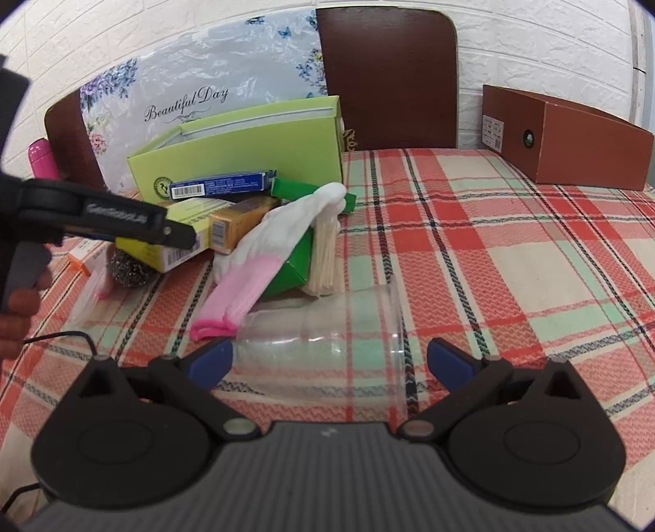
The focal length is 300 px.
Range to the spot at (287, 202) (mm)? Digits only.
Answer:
291
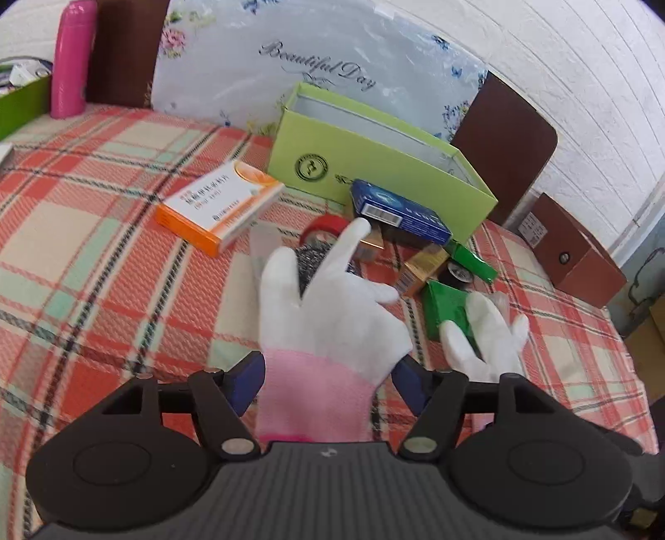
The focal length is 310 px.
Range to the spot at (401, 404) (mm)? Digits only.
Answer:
204
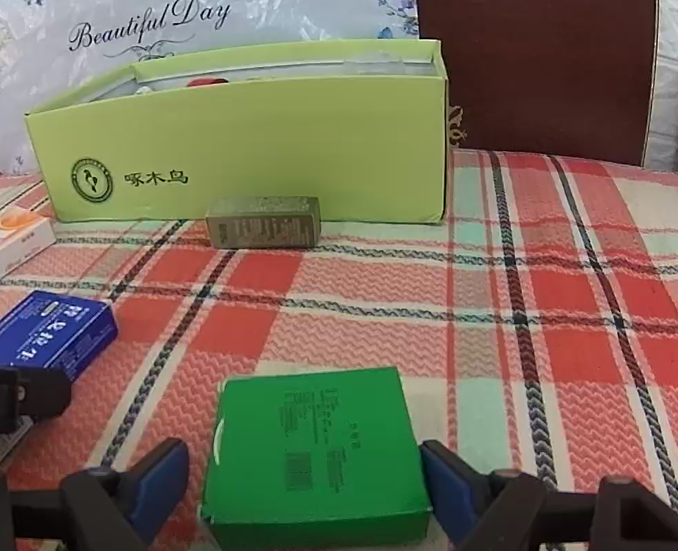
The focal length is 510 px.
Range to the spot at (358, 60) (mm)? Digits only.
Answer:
389
